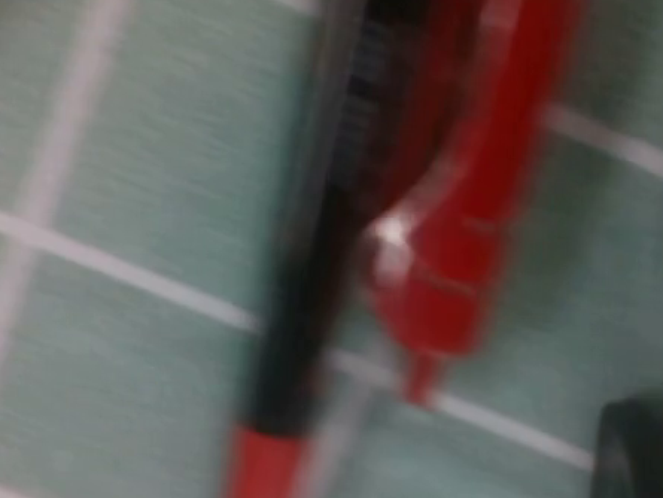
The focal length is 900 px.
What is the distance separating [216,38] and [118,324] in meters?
0.042

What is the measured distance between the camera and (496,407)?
0.128m

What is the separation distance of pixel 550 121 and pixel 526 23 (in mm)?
16

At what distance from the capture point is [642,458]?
0.321 ft

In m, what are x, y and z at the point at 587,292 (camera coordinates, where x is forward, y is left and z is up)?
(0.122, -0.035, -0.006)

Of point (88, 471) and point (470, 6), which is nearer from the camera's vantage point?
point (470, 6)

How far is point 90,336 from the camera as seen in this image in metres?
0.129

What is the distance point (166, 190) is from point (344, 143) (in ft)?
0.089

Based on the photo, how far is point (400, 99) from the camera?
107mm

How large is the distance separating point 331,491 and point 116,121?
62 millimetres

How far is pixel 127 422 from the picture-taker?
5.24 inches

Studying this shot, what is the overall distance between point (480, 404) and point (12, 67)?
7.7 centimetres

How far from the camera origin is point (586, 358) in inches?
4.91

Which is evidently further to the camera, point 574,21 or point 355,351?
point 355,351

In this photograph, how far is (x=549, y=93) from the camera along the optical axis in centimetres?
10.8

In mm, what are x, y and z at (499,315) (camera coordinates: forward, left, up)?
(124, -23, -9)

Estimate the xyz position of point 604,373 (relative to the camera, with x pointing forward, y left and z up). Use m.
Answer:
(0.125, -0.038, -0.018)

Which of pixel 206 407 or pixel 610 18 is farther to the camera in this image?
pixel 206 407

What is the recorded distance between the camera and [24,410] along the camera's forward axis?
0.438 ft

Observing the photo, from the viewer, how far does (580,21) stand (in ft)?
0.367

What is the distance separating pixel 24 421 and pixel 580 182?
86 mm
